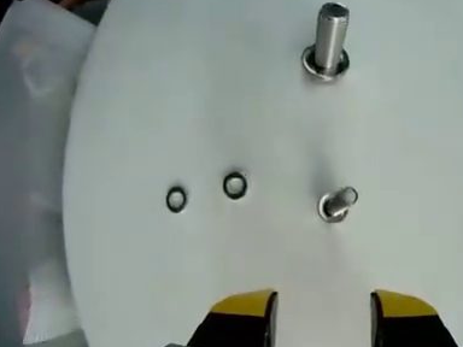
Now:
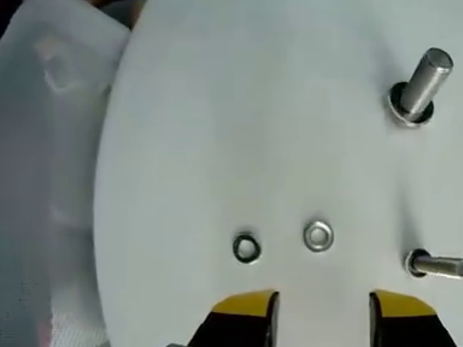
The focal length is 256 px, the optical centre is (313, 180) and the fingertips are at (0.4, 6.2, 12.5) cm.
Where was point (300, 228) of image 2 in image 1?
[220, 178]
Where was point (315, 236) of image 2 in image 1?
[233, 185]
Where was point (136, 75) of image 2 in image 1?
[99, 66]
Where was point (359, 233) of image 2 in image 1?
[274, 179]
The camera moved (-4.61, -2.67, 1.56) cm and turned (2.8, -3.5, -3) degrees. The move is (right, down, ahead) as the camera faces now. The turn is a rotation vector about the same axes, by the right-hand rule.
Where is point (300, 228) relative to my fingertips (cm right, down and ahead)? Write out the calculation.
In image 1: (220, 178)
Lens distortion: small
Without the rotation = (220, 178) rotated by (-2.8, 3.5, 3) degrees = (237, 186)
Shift in x = 237 − 300 = -63 px
Pixels from centre = 237 − 313 = -76 px
Depth = (focal length × move right − pixels from centre × move ahead) / shift = (256 × (-4.61) − (-76) × 1.56) / (-63) = (-1180.16 − (-118.56)) / (-63) = -1061.6 / (-63) = 16.9 cm
Right of the camera = (x − centre x) × depth / focal length = (300 − 313) × 16.9 / 256 = -0.9 cm
Down from the camera = (y − centre y) × depth / focal length = (228 − 180) × 16.9 / 256 = 3.2 cm
Offset = (right, down, depth) − fingertips = (-0.9, 3.2, 16.9) − (0.4, 6.2, 12.5) = (-1.3, -3.0, 4.4) cm
Would closing now pinch that exact spot? no
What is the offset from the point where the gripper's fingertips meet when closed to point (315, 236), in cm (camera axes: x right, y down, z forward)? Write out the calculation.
In image 1: (233, 185)
Lens distortion: small
Without the rotation = (233, 185) rotated by (-2.8, 3.5, 3) degrees = (249, 194)
Shift in x = 249 − 315 = -66 px
Pixels from centre = 249 − 313 = -64 px
Depth = (focal length × move right − pixels from centre × move ahead) / shift = (256 × (-4.61) − (-64) × 1.56) / (-66) = (-1180.16 − (-99.84)) / (-66) = -1080.32 / (-66) = 16.4 cm
Right of the camera = (x − centre x) × depth / focal length = (315 − 313) × 16.4 / 256 = 0.1 cm
Down from the camera = (y − centre y) × depth / focal length = (236 − 180) × 16.4 / 256 = 3.6 cm
Offset = (right, down, depth) − fingertips = (0.1, 3.6, 16.4) − (0.4, 6.2, 12.5) = (-0.3, -2.6, 3.9) cm
Would closing now pinch that exact spot? no
